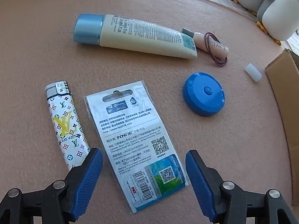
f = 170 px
<question>How wide is the printed card at 136,147 from the gripper's point of view? Round it.</question>
<answer>about 6 cm</answer>
<question>Depth to the printed card at 136,147, please. Round it.</question>
<answer>about 14 cm</answer>
<question>Tell me how far it is between the round blue disc at 204,94 and the printed card at 136,147. Round it.</question>
<answer>about 9 cm</answer>
<question>I want the one farther from the camera, the white patterned lighter at 67,123 or the round blue disc at 204,94.</question>
<answer>the round blue disc</answer>
<question>Depth to the light blue cap at 88,29, please. Round it.</question>
<answer>about 15 cm</answer>
